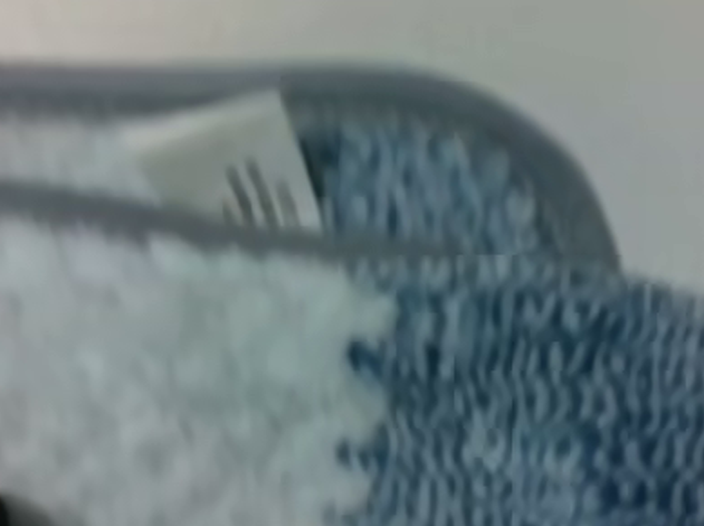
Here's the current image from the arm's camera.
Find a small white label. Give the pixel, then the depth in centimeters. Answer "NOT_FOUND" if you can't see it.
<225, 158>, 14 cm
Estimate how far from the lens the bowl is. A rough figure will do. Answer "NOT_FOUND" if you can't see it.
NOT_FOUND
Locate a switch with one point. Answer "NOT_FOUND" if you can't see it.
NOT_FOUND
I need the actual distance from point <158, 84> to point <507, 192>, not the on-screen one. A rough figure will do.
The straight-line distance between point <158, 84> and point <507, 192> is 5 cm.
